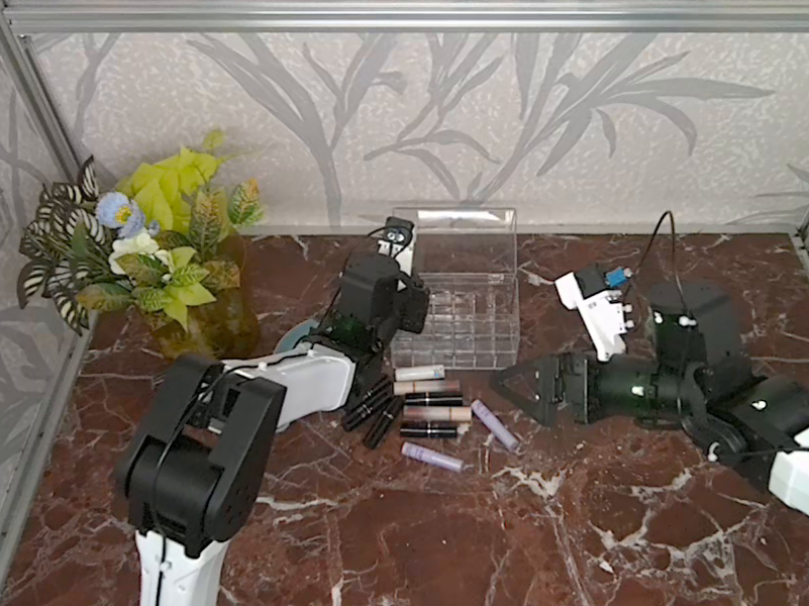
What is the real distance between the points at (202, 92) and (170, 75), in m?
0.048
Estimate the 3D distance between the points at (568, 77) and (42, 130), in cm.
76.0
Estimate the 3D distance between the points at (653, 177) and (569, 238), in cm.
16.7
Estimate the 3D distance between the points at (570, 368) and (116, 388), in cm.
68.8
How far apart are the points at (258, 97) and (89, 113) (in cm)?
25.3
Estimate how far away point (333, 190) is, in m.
1.219
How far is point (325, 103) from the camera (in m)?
1.093
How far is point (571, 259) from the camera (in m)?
1.210
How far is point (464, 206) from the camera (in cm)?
124.3
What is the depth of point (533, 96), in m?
1.087
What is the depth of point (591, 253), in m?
1.208
